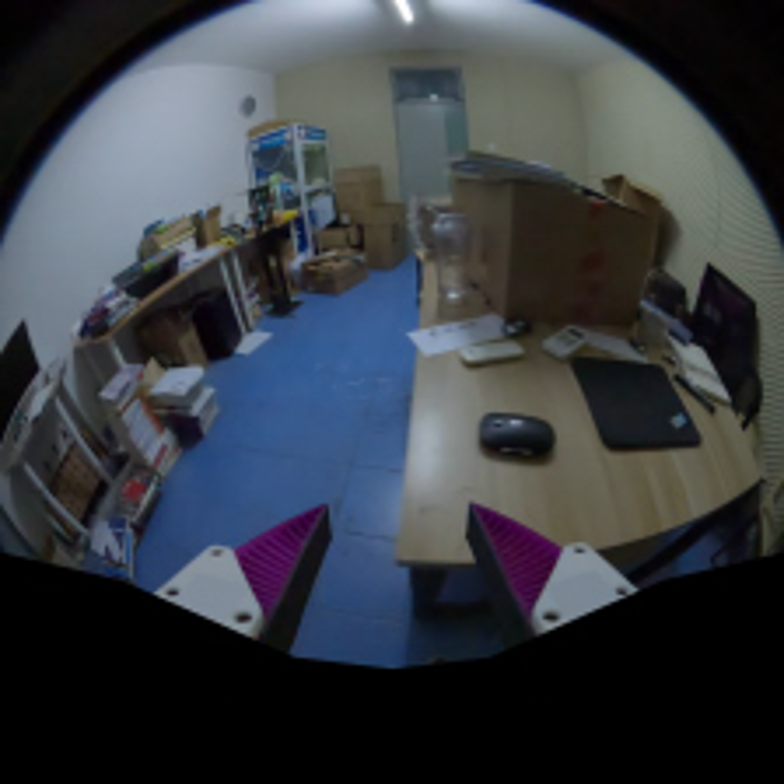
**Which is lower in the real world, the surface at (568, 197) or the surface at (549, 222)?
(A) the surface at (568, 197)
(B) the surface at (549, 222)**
B

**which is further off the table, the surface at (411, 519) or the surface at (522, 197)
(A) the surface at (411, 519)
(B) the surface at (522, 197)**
B

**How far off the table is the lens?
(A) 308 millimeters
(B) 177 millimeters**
A

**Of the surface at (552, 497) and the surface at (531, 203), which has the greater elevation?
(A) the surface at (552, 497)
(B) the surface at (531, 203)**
B

